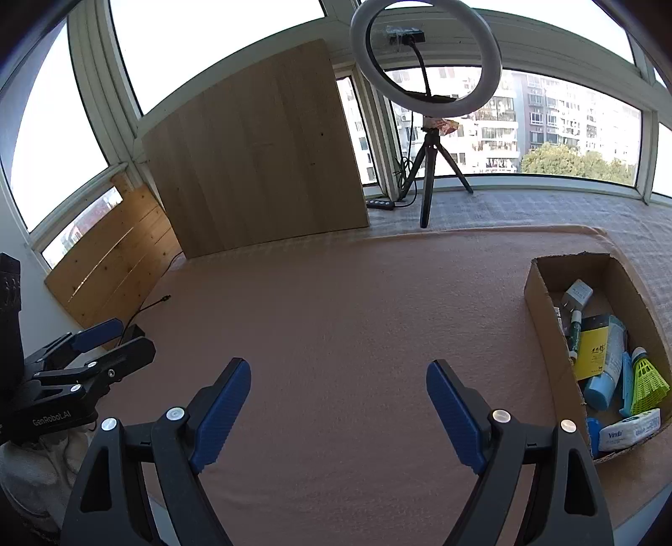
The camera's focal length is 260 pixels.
**how far past point (x=324, y=417) is point (x=139, y=422), depth-wise**
about 4.5 centimeters

**Okay, how far behind point (x=290, y=396) does point (x=322, y=111) sit?**
about 9.8 centimeters

**Point (x=359, y=193) is how far from the camera?**
about 48.7 centimeters

**Next, the distance between point (x=139, y=422) and point (x=322, y=111).**
about 66.3 centimeters

